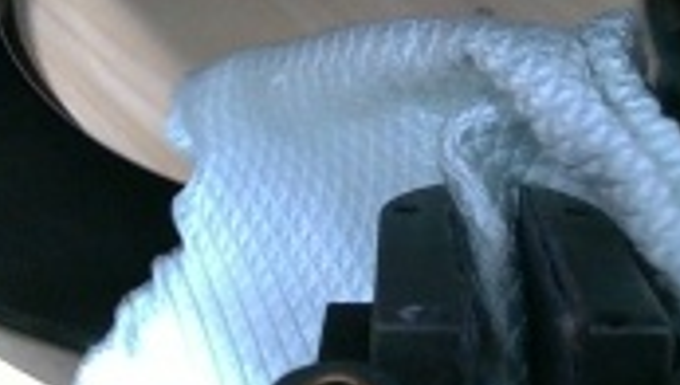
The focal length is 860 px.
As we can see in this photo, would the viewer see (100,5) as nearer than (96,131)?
No

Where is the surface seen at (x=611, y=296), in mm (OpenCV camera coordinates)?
(24, 9, 73)

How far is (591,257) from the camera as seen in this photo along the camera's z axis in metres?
0.08

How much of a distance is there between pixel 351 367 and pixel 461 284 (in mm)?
14

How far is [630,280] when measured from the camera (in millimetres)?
75

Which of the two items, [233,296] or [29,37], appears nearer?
[233,296]

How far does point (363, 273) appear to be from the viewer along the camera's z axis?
100 mm

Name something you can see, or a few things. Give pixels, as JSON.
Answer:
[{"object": "pale white cloth", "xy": [434, 143]}]

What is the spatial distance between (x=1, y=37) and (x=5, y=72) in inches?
0.45

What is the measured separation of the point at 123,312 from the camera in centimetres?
10.7

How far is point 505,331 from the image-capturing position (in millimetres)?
87

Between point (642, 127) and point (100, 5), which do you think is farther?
point (100, 5)

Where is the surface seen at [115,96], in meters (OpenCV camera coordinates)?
(-0.048, -0.021, 0.190)

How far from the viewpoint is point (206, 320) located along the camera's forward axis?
0.10 m

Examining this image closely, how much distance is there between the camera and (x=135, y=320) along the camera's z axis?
0.332 feet

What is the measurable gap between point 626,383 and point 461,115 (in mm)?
45

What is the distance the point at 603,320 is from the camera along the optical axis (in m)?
0.07
